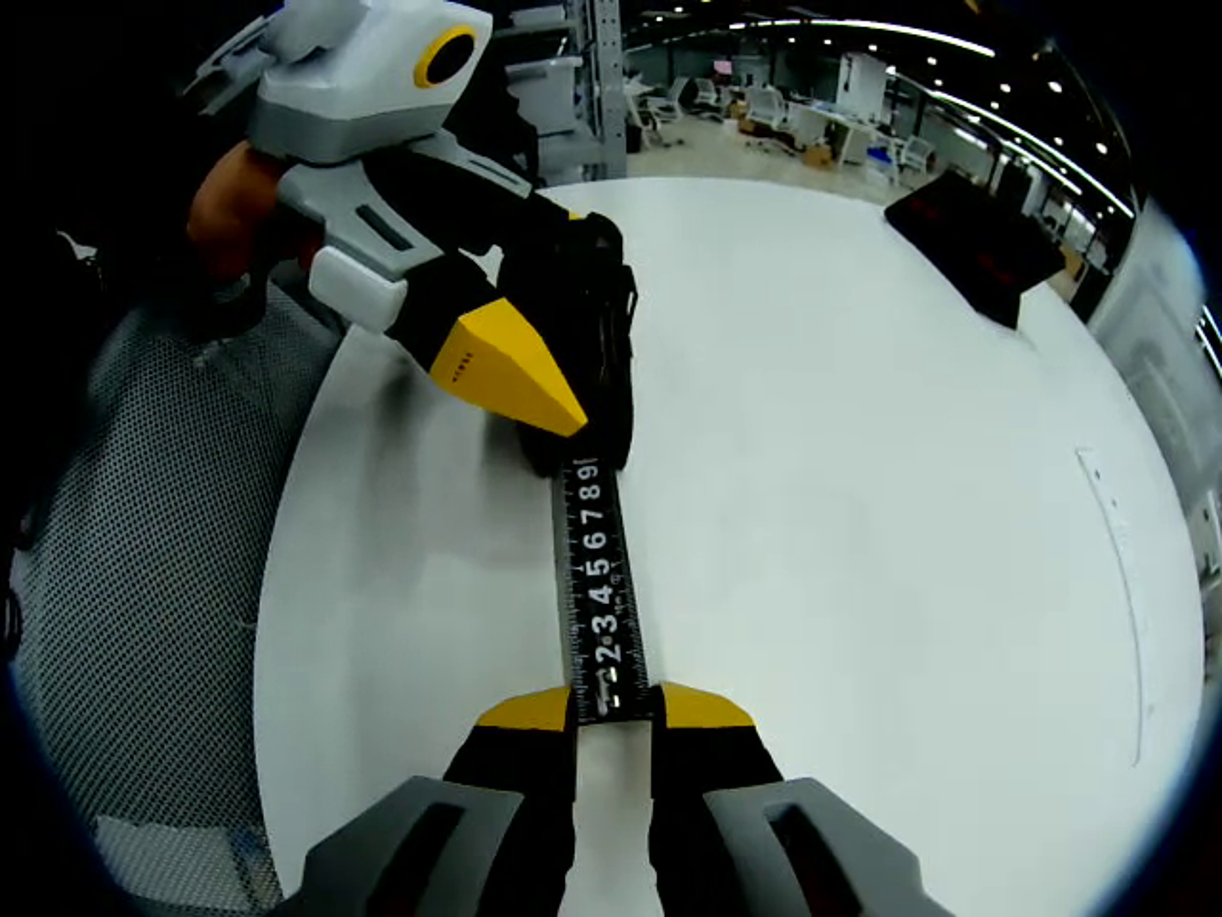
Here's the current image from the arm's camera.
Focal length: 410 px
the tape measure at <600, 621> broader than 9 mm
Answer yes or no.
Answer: Yes.
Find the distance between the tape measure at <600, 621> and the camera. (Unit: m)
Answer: 0.114 m.
